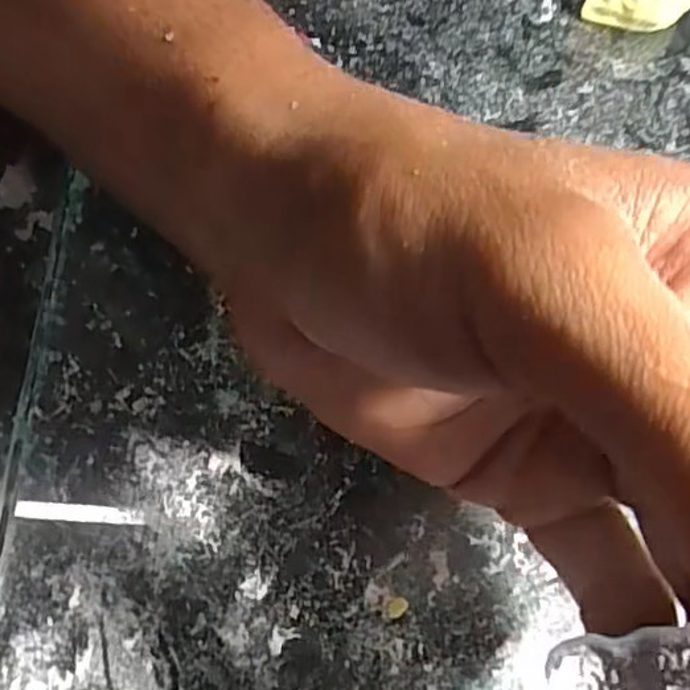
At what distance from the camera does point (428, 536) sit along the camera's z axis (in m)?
0.187

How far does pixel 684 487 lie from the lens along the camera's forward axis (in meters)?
0.101

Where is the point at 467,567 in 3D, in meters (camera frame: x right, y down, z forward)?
(0.028, 0.055, 0.185)

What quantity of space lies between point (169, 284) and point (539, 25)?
0.171 meters

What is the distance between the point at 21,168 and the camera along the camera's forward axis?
0.220 meters

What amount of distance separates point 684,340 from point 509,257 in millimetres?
23

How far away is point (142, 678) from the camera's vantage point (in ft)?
0.517

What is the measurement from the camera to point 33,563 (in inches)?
6.47

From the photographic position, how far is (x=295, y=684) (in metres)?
0.164

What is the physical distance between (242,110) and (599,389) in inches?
3.33

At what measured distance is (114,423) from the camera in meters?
0.185

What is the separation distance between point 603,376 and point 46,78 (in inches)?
5.98

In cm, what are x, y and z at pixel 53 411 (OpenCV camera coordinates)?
(-7.5, 1.8, 18.2)

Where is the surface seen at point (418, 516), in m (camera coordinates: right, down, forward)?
(0.017, 0.043, 0.188)

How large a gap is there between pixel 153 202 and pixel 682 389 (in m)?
0.117

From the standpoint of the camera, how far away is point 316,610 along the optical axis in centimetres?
17.3

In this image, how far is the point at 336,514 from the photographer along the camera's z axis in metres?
0.184
